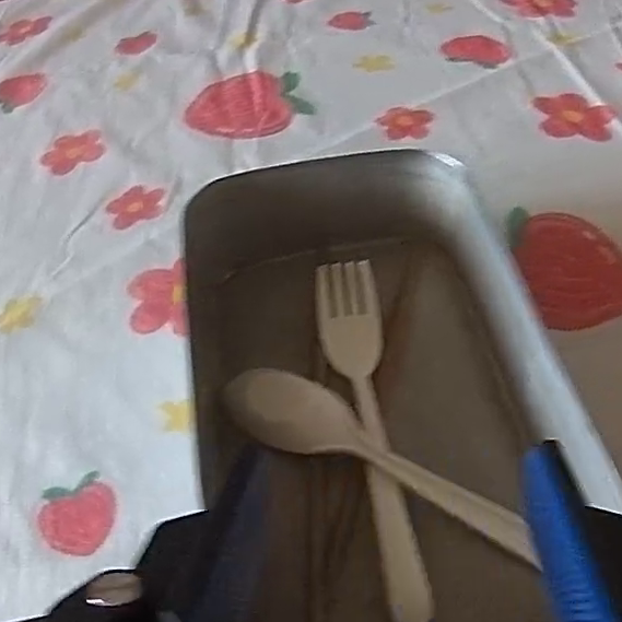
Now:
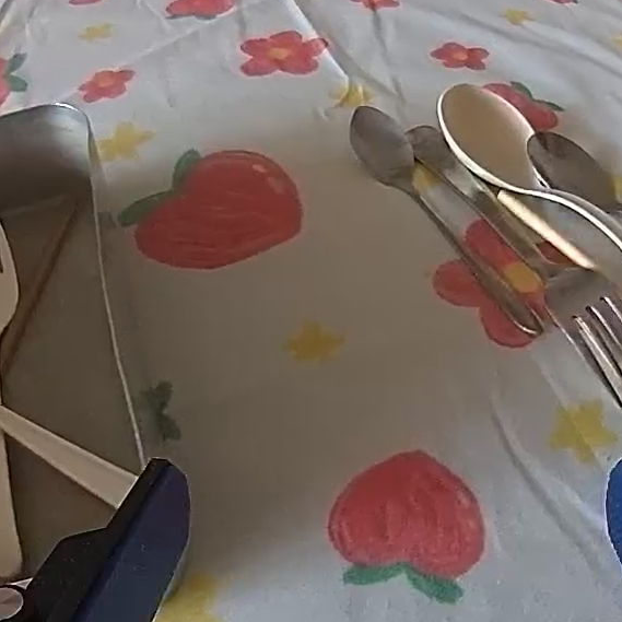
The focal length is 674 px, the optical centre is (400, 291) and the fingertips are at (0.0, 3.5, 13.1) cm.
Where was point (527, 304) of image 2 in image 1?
out of view
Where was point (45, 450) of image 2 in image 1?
[453, 504]
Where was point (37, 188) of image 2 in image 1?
[374, 228]
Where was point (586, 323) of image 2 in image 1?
out of view
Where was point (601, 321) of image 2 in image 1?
out of view
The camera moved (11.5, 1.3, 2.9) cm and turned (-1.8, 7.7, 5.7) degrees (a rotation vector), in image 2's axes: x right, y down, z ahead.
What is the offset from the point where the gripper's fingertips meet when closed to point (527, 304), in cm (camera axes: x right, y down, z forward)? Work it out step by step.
In image 1: out of view, so can't triangulate
Depth ≈ 27.2 cm
Right of the camera = (x - centre x) × depth / focal length = (527 - 400) × 27.2 / 674 = 5.1 cm
Down from the camera = (y - centre y) × depth / focal length = (304 - 291) × 27.2 / 674 = 0.5 cm
From the fingertips = (right, down, depth) - fingertips = (5.1, 0.5, 27.2) - (0.0, 3.5, 13.1) = (5.1, -3.0, 14.1) cm
Between the fingers? no
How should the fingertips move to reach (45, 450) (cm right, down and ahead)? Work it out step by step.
In image 1: (453, 504)
Lens distortion: too large to triangulate
Depth ≈ 20.2 cm
Right of the camera ≈ -12.1 cm
Down from the camera ≈ 5.4 cm
From the fingertips = (right, down, depth) - fingertips = (-12.1, 5.4, 20.2) - (0.0, 3.5, 13.1) = (-12.1, 1.9, 7.1) cm
Between the fingers? no
